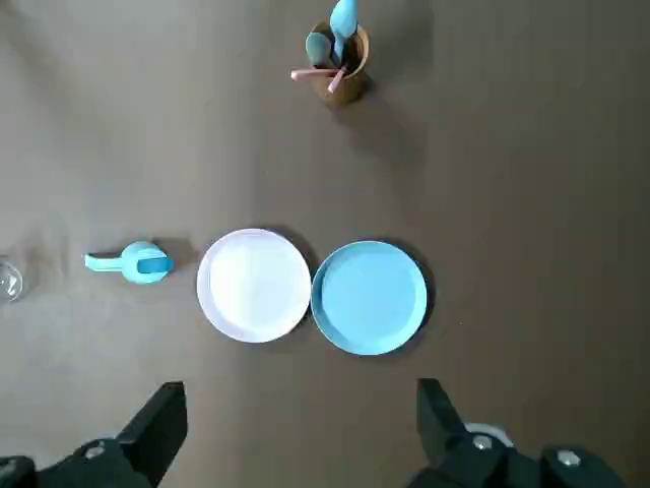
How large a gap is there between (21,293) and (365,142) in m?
0.627

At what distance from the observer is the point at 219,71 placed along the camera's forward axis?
24.39 inches

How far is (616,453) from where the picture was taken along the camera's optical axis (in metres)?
0.645

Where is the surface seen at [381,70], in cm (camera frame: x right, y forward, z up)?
(8.6, 61.1, 27.3)

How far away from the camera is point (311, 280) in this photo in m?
0.637

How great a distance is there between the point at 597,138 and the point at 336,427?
624mm

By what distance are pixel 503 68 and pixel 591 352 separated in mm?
475

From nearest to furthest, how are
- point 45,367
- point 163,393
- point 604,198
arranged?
point 163,393
point 604,198
point 45,367

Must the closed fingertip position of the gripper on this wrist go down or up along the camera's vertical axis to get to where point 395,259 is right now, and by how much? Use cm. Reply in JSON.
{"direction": "up", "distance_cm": 3.2}

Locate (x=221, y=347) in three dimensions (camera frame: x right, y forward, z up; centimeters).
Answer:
(-17.4, 65.6, -17.0)

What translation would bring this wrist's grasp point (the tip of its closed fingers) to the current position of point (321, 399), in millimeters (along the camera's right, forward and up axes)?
(0, 501, -202)

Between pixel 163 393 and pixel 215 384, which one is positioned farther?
pixel 215 384

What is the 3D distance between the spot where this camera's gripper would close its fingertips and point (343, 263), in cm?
47.9

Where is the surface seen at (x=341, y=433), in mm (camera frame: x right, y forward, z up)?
(26, 660, -316)

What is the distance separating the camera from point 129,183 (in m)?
0.640

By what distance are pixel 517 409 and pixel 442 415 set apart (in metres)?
0.645

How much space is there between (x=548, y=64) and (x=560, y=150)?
133mm

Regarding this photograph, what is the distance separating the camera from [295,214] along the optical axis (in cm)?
63.4

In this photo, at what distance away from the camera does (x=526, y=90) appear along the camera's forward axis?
605 millimetres

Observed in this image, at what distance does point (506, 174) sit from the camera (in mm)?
616

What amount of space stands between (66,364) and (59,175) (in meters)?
0.321

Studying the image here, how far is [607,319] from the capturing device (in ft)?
2.062

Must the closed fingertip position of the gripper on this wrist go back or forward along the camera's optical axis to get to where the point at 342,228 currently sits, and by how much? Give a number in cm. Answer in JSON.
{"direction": "forward", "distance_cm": 47.7}

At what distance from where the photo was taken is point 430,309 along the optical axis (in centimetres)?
63.8

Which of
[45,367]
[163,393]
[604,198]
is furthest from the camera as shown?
[45,367]

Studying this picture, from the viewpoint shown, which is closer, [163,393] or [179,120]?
[163,393]

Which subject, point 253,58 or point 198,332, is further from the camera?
point 198,332
